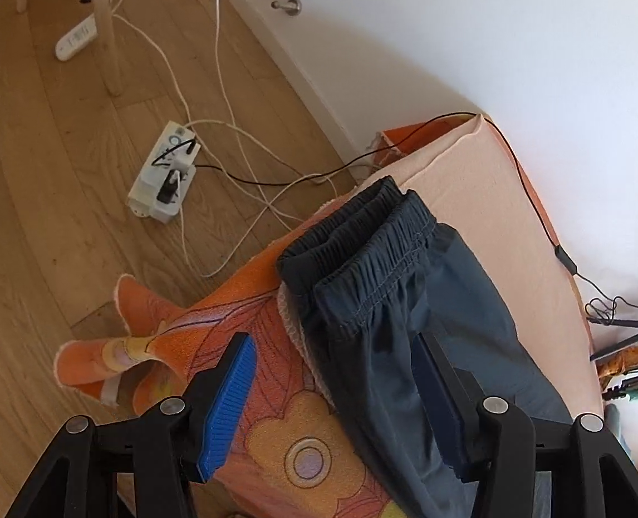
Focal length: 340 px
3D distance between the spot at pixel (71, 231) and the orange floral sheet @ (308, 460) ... 418 millimeters
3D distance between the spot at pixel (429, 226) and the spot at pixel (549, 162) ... 496 millimeters
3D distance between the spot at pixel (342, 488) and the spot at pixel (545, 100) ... 610 millimeters
